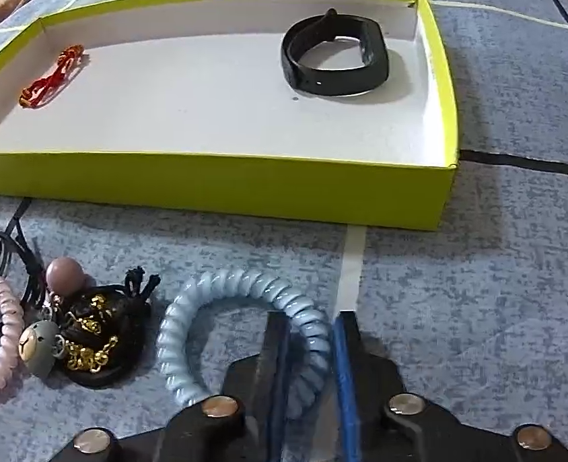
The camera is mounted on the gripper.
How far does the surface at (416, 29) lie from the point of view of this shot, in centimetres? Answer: 21.5 cm
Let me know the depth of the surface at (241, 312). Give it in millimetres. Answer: 133 mm
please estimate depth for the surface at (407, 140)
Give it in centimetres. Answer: 17.1 cm
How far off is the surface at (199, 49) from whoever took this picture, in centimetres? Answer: 23.2 cm
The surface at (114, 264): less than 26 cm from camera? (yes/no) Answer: Yes
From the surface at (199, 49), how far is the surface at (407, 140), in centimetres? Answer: 14.1 cm
